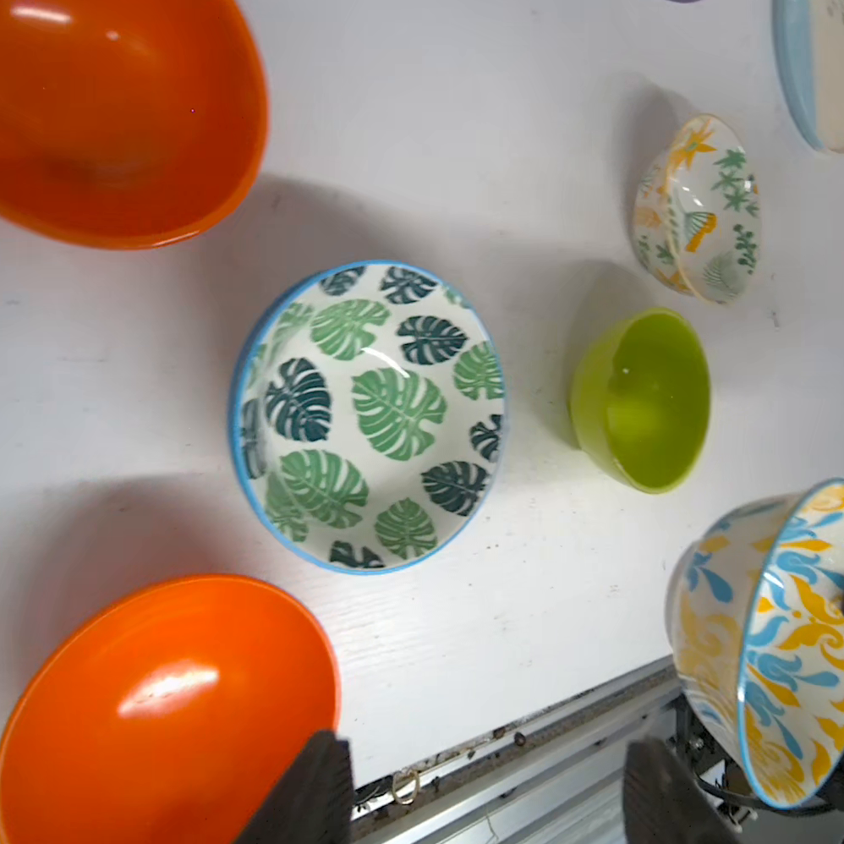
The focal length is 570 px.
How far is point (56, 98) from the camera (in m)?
0.21
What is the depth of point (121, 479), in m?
0.24
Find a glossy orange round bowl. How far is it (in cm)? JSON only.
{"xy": [167, 714], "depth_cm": 23.4}
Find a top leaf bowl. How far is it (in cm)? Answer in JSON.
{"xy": [364, 411], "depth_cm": 27.8}
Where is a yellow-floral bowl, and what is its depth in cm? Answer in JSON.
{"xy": [776, 661], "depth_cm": 26.8}
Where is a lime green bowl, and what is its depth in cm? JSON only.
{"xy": [641, 386], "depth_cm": 40.0}
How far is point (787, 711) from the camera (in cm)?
25.7
